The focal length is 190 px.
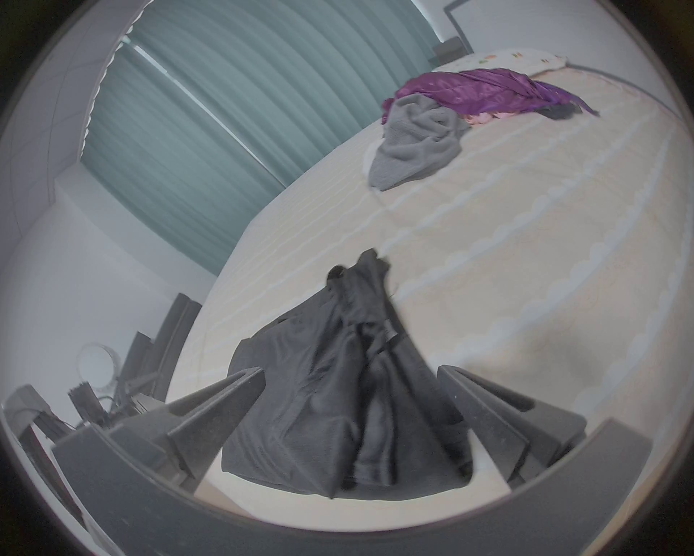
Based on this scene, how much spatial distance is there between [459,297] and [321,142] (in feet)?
5.101

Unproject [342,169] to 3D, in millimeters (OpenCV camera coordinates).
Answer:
(-14, -377, 593)

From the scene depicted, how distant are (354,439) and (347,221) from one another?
0.319 metres

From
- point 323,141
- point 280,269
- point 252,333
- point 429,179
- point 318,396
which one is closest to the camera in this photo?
point 318,396

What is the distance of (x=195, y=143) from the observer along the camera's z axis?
1091 millimetres

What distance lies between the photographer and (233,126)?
106.2 centimetres

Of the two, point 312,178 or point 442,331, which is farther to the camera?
point 312,178

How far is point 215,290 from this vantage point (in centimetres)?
80.0

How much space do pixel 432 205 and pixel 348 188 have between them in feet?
0.885

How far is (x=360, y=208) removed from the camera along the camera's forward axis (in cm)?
33.8

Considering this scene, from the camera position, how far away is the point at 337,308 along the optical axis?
0.202m

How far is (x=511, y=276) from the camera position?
12.4 cm

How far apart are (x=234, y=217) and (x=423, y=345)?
2.055 metres

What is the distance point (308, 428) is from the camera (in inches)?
5.44

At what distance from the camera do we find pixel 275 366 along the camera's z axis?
20.9cm

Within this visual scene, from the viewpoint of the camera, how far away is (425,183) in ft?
0.853

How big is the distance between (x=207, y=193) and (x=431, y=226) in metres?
2.040

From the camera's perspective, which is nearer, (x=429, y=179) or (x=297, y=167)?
(x=429, y=179)

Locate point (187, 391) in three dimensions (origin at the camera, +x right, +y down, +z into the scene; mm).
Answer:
(-473, 334, 398)

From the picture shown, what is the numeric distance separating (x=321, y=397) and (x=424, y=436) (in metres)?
0.093

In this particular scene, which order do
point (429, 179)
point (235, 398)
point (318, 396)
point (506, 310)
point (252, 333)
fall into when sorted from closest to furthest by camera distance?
point (235, 398) → point (506, 310) → point (318, 396) → point (429, 179) → point (252, 333)

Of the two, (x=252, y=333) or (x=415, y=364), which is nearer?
(x=415, y=364)

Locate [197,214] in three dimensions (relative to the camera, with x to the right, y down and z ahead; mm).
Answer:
(-1572, -669, 1586)
